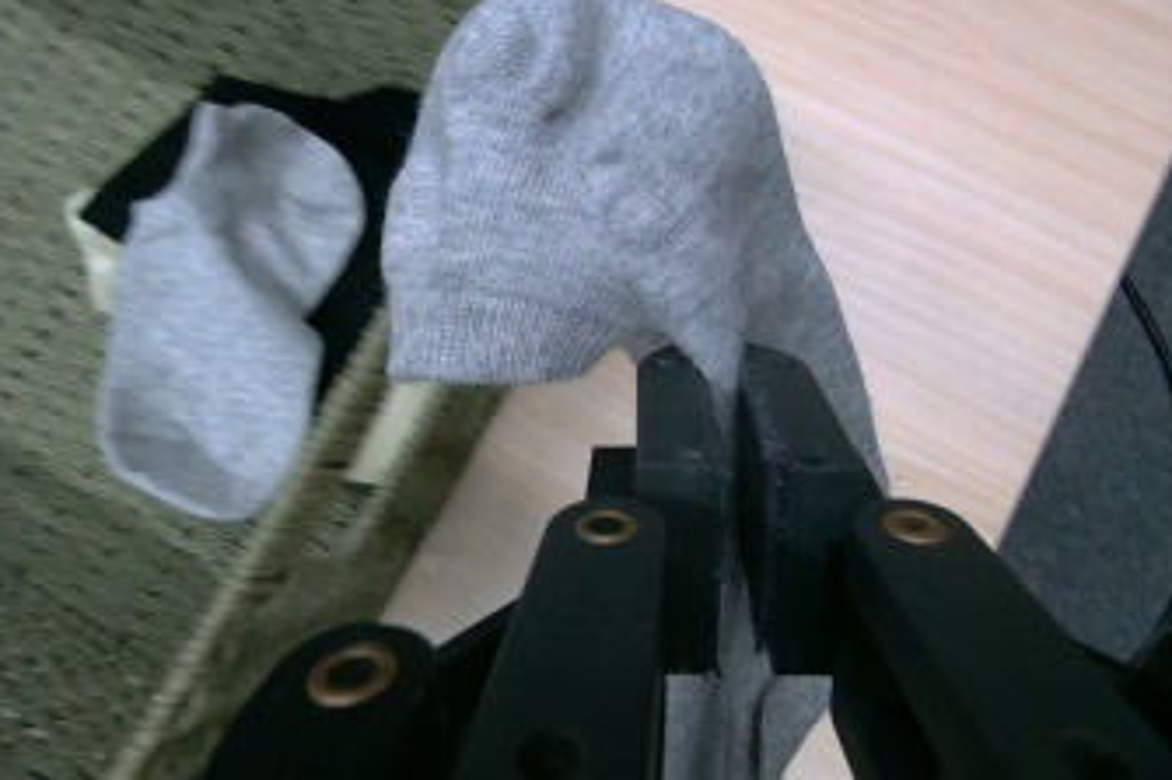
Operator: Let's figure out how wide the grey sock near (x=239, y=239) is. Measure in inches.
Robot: Probably around 2.8 inches.
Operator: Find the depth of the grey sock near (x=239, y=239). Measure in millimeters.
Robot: It's roughly 271 millimeters from the lens.
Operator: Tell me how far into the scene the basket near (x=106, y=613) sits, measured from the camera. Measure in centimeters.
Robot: Estimated at 29.3 centimeters.
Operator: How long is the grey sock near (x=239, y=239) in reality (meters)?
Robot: Around 0.141 meters long.
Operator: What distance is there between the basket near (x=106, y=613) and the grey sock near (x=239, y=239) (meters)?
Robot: Roughly 0.157 meters.
